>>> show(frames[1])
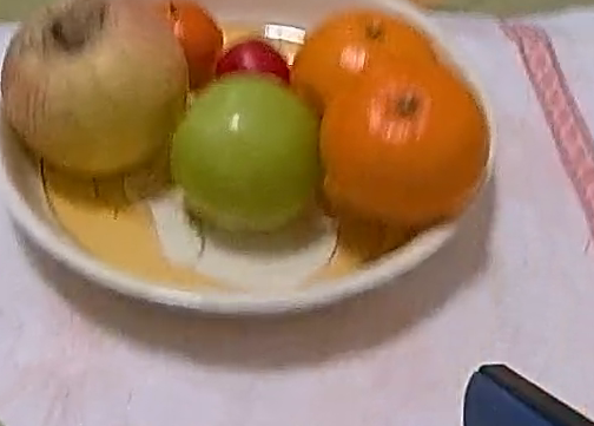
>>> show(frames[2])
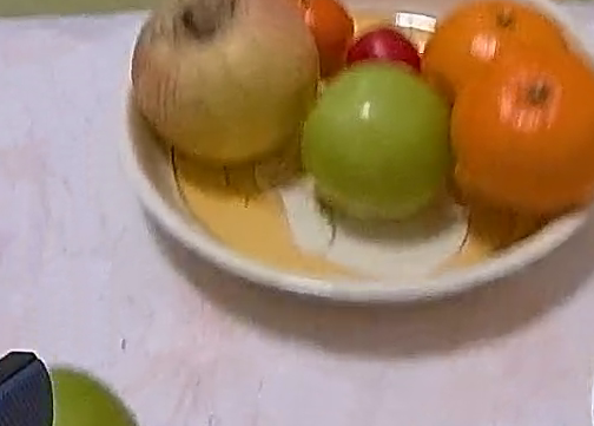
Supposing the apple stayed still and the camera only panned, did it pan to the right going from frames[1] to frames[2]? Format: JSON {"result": "no"}
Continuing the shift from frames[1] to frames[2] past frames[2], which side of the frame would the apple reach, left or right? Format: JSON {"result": "right"}
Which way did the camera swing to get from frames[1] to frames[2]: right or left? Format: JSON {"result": "left"}
